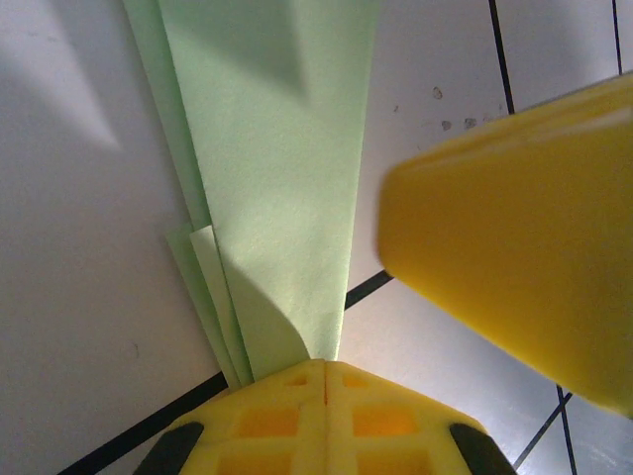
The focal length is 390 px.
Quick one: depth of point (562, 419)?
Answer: 7 inches
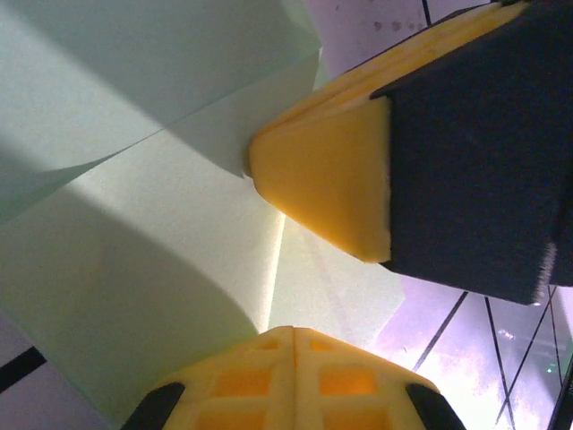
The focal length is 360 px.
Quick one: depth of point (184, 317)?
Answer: 3 inches
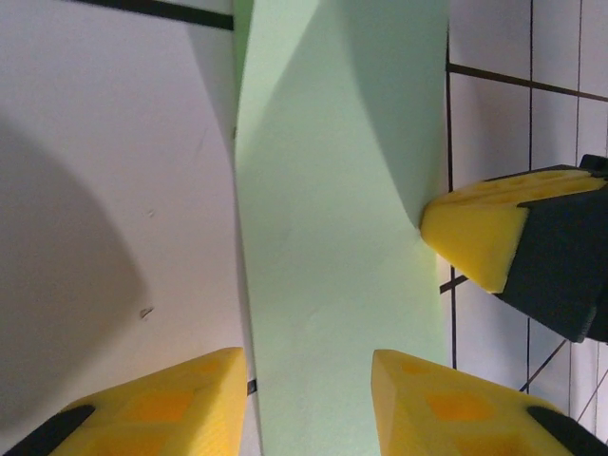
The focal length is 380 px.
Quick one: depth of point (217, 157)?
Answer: 4 inches
